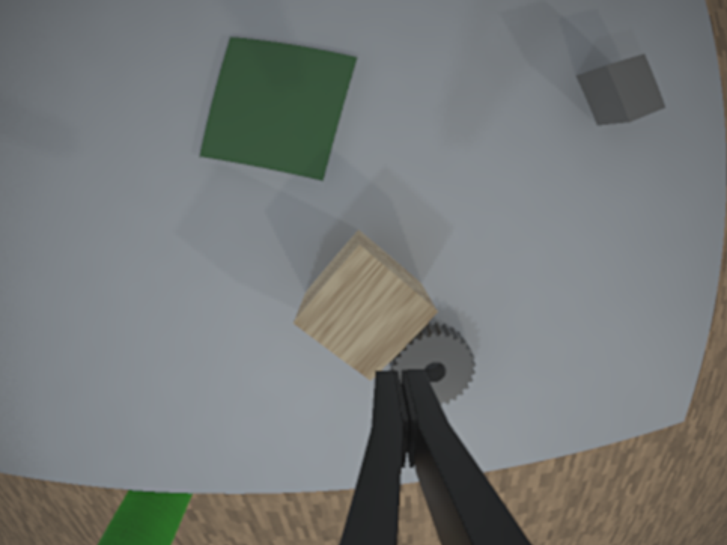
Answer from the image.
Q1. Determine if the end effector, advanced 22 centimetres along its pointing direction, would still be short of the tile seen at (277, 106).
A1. no

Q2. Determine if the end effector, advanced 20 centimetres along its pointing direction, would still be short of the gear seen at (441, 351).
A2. no

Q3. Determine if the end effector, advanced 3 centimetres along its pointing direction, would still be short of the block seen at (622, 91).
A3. yes

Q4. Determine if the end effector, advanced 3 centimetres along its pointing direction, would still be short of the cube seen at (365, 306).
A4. yes

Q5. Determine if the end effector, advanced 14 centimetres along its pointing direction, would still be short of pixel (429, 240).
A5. no

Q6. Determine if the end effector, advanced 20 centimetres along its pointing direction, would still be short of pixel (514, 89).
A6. no

